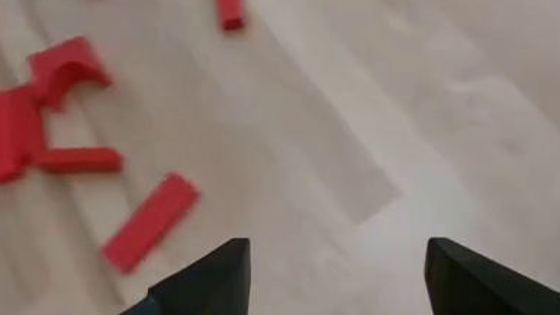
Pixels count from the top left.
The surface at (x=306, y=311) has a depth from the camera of 35.5 centimetres.
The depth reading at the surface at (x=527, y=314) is 6.6 centimetres.
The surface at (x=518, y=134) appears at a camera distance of 38.7 centimetres.
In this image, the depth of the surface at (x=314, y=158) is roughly 40.1 centimetres.
